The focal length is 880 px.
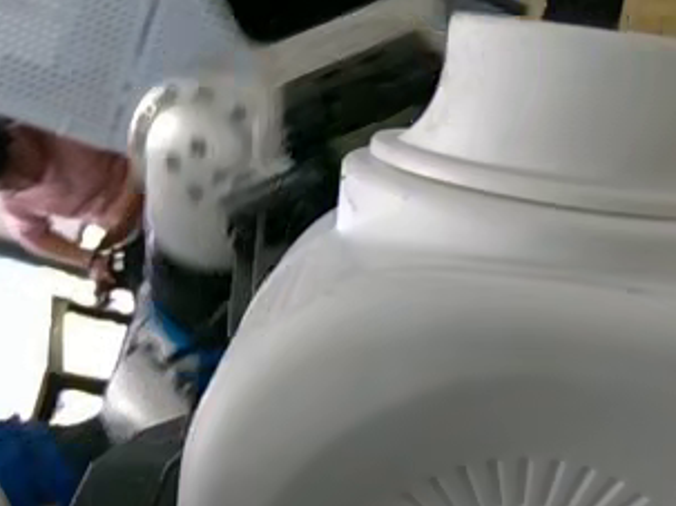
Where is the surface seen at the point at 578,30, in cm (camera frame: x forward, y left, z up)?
(6.4, -1.8, 1.6)

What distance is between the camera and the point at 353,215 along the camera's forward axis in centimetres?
7.5

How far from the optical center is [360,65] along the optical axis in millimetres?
186

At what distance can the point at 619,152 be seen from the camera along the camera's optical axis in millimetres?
65

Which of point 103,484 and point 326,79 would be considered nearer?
point 103,484

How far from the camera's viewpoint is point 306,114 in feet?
0.632

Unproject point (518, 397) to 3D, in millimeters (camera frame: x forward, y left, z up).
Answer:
(62, -13, -11)

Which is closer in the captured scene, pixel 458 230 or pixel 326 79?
pixel 458 230

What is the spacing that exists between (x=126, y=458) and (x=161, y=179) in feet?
0.749

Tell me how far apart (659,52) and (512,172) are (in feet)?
0.046

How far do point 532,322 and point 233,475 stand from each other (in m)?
0.025

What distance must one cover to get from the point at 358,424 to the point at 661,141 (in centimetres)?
3.2

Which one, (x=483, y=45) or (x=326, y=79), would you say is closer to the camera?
(x=483, y=45)

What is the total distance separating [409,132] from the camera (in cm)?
7.5

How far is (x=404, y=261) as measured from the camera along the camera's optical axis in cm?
6.7

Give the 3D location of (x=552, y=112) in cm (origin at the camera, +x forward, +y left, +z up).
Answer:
(6.5, -1.6, 1.0)

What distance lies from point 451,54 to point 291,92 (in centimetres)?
12.0

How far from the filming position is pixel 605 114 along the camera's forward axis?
0.065 metres

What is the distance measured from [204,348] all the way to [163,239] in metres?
0.048

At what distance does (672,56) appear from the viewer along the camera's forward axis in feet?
0.211

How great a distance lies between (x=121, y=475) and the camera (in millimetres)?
79
